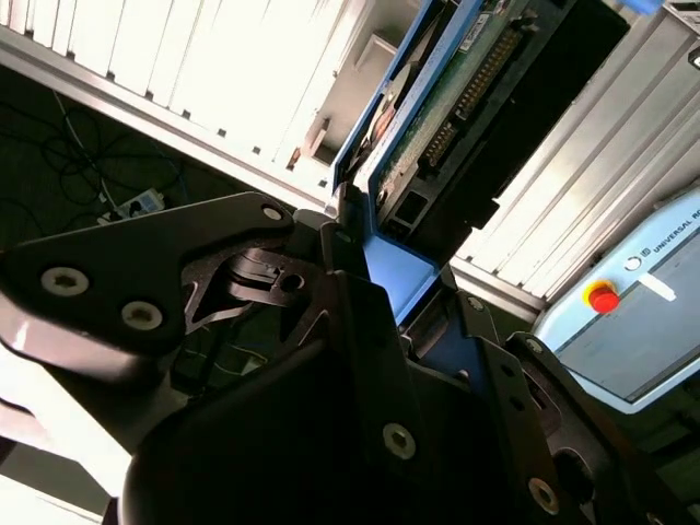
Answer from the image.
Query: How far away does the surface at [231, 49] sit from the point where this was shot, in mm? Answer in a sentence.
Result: In this image, the depth of the surface at [231, 49] is roughly 417 millimetres.
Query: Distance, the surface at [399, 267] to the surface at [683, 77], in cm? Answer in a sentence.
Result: Measured point to point, the surface at [399, 267] and the surface at [683, 77] are 46.5 centimetres apart.
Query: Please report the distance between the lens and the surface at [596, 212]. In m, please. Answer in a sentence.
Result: The z-distance from the camera to the surface at [596, 212] is 0.496 metres.
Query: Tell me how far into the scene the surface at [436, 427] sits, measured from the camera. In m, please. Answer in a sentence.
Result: The camera sees the surface at [436, 427] at a depth of 0.081 metres.
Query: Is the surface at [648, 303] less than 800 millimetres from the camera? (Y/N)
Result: Y
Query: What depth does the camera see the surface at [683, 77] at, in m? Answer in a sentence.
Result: The surface at [683, 77] lies at roughly 0.421 metres from the camera.
